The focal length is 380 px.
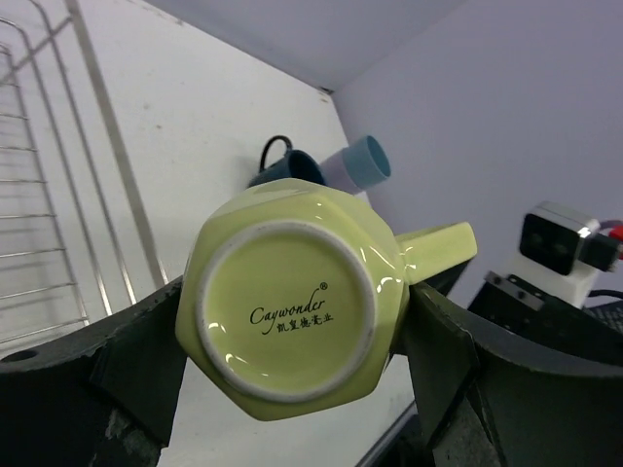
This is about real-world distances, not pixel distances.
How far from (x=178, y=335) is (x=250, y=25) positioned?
70.4 cm

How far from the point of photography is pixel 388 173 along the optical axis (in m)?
0.61

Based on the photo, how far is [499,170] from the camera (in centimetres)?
79.0

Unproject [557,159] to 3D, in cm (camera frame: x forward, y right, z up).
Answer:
(73.3, 46.8, 15.1)

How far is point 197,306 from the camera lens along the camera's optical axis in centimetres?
10.3

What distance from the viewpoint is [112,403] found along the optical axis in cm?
8.6

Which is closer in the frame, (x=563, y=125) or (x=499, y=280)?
(x=499, y=280)

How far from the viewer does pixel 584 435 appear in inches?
2.02

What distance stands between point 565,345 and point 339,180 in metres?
0.41

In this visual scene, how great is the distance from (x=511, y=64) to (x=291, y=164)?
0.54 m

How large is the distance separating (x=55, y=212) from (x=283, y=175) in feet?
0.86

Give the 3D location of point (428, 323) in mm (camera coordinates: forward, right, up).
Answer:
(106, 31, -24)

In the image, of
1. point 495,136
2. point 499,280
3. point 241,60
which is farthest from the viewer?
point 495,136

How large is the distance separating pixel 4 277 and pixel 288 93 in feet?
2.00

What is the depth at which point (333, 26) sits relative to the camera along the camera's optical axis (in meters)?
0.75

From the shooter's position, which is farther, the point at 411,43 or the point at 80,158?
the point at 411,43

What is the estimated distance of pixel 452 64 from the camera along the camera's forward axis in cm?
83.4

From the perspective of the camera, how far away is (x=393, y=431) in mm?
616

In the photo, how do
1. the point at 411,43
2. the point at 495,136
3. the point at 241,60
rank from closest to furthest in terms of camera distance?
the point at 241,60
the point at 495,136
the point at 411,43

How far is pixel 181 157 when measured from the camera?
0.47 meters

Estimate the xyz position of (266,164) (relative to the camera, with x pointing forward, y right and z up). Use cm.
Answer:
(61.6, -8.3, 11.6)

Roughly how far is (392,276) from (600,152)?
78.5cm
